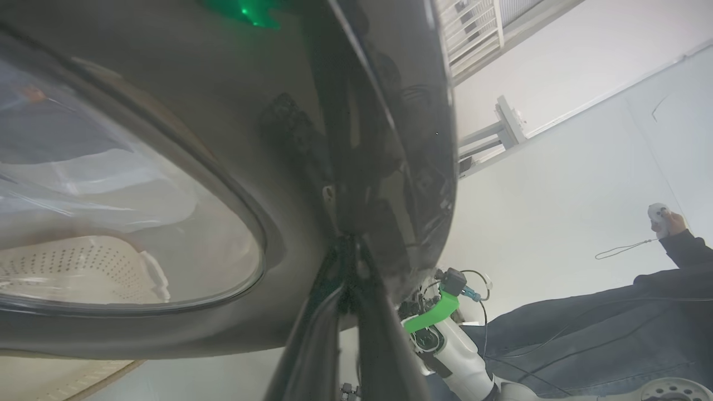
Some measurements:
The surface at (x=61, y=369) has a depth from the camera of 403mm.
